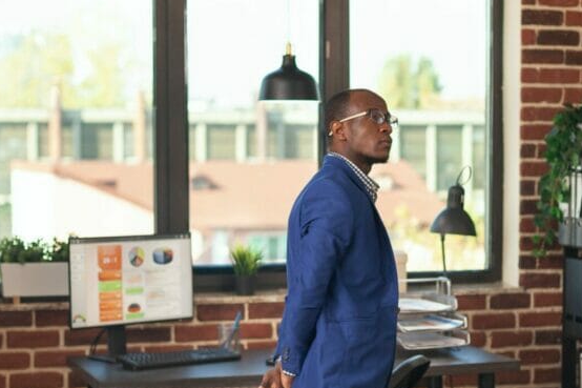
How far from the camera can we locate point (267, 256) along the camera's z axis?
576cm

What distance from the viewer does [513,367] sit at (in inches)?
192

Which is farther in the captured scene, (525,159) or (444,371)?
(525,159)

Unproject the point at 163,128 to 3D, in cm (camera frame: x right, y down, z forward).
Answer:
(-52, -26, 559)

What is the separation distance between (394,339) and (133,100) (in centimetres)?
195

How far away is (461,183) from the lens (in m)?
5.92

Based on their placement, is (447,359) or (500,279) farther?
(500,279)

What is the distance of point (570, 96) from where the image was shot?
5837 millimetres

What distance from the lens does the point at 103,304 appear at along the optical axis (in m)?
5.07

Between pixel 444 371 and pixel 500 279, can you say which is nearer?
pixel 444 371

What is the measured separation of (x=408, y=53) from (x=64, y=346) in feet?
6.25

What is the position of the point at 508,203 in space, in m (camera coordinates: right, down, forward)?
(0.95, 0.04, 5.91)

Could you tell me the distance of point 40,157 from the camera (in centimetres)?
552

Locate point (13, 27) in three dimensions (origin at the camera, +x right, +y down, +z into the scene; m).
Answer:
(-1.09, -0.65, 5.48)

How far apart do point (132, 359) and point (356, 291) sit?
121 cm

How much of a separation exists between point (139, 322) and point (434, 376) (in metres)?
1.15

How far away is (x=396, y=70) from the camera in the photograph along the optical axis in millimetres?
5842

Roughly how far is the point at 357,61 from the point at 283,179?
0.59 meters

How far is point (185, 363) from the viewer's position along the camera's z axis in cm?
494

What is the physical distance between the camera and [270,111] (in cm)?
572

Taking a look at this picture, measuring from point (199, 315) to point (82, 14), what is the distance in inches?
50.9
